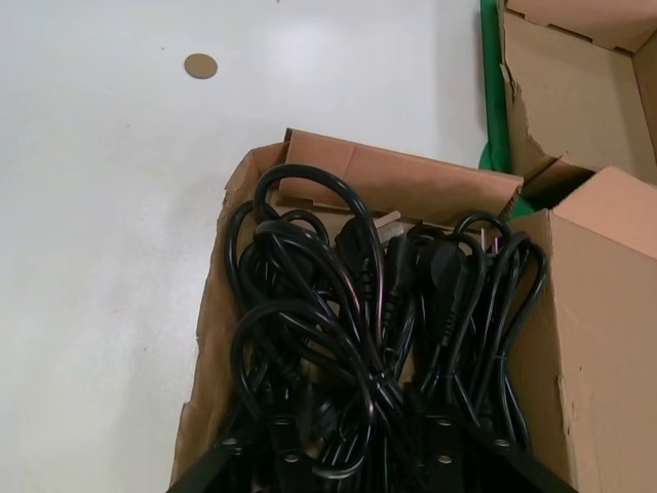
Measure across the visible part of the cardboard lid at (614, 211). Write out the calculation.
Actual span ≈ 5.0 cm
Edges: (604, 235), (630, 176)
Span in pixels = sqrt((630 - 604)^2 + (235 - 176)^2) = 64 px
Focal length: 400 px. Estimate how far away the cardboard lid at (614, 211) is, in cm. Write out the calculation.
Distance from the camera = focal length * actual span / span in pixels = 400 * 5.0 / 64 = 31.2 cm
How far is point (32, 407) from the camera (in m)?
0.221
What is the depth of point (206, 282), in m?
0.230
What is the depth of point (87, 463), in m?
0.218
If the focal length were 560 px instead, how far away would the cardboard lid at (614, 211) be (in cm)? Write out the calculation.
Distance from the camera = focal length * actual span / span in pixels = 560 * 5.0 / 64 = 43.8 cm
